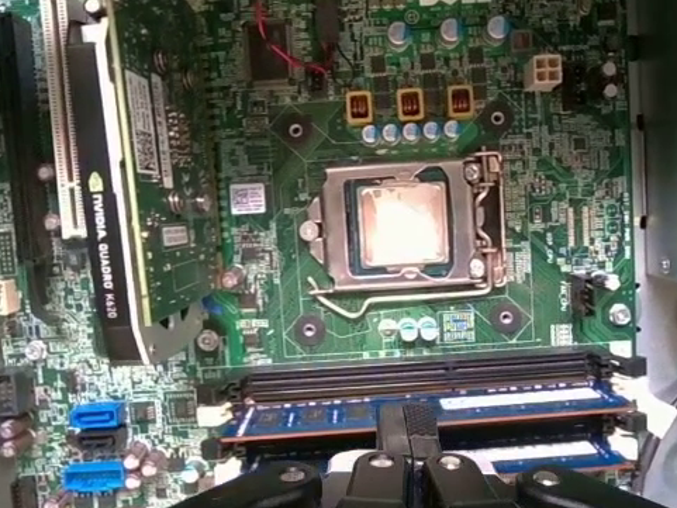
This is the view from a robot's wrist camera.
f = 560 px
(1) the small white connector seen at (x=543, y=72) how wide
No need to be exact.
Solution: 13 mm
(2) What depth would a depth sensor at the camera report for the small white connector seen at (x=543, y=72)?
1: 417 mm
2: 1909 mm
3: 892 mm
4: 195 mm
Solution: 4
